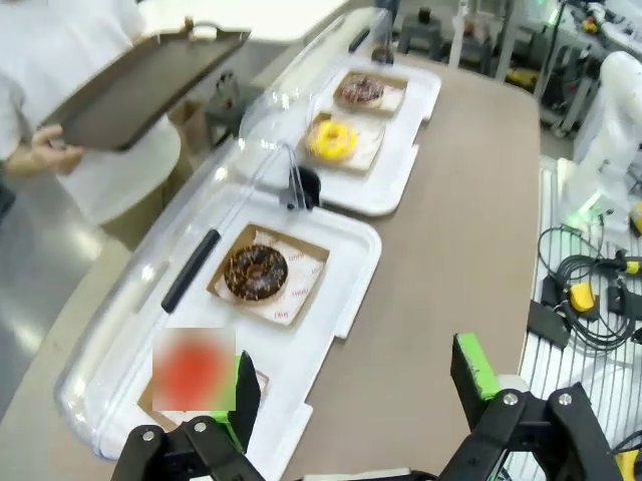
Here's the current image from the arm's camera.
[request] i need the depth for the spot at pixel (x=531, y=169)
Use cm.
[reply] 64.4 cm
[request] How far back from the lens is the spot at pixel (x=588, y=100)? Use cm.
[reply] 172.9 cm
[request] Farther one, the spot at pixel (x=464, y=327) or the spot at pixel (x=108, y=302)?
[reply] the spot at pixel (x=464, y=327)
